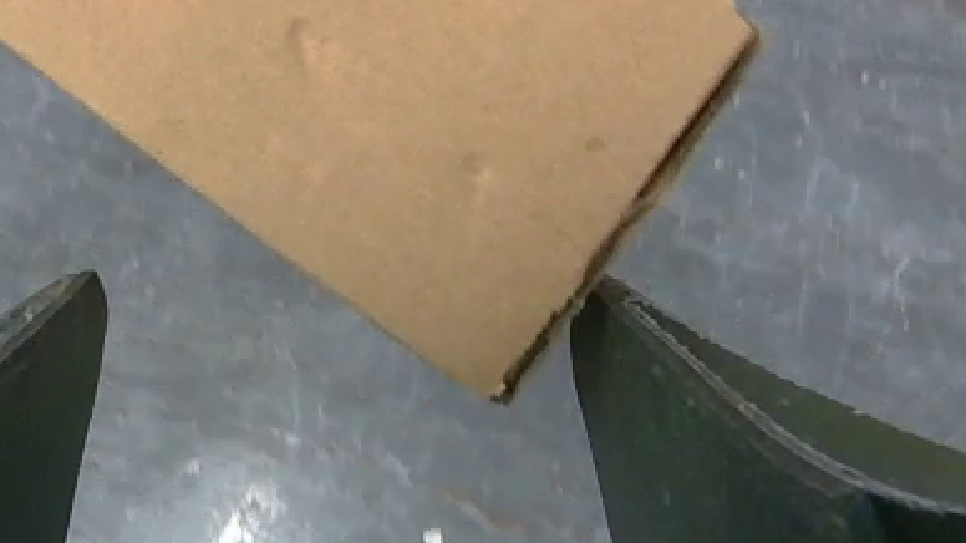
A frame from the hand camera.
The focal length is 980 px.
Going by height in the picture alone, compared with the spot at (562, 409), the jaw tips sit higher.
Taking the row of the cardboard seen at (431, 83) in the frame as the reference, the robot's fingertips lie below it.
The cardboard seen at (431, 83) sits 39 mm from the gripper's fingertips.
